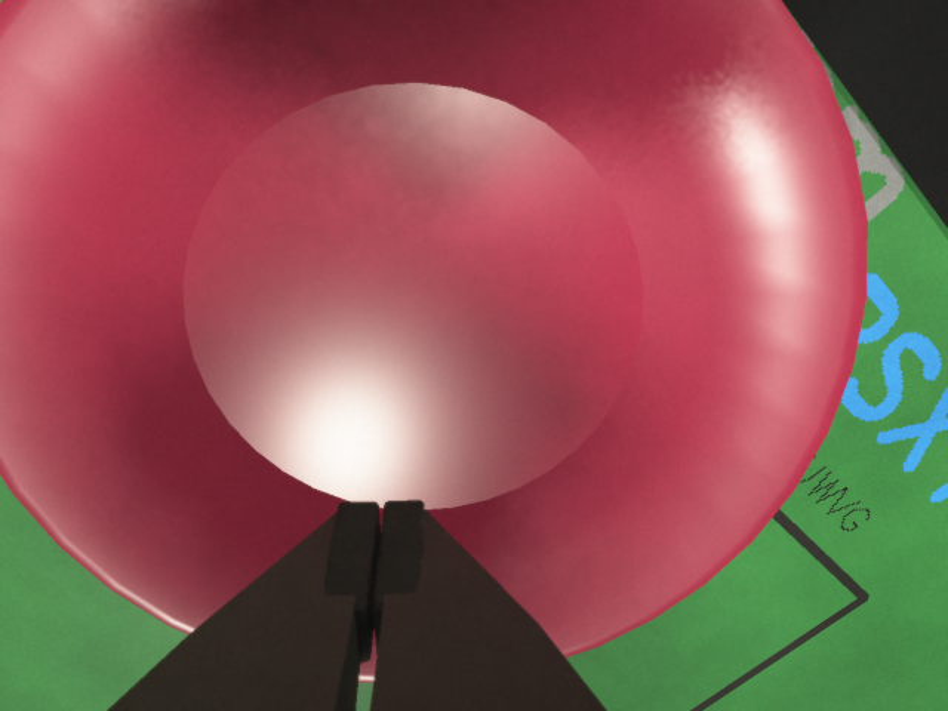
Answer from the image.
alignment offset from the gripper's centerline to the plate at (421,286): right by 5 mm and up by 13 mm
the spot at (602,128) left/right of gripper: right
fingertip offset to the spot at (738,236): right by 68 mm, up by 26 mm and forward by 52 mm
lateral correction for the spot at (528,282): right
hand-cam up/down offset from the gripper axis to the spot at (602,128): up by 46 mm
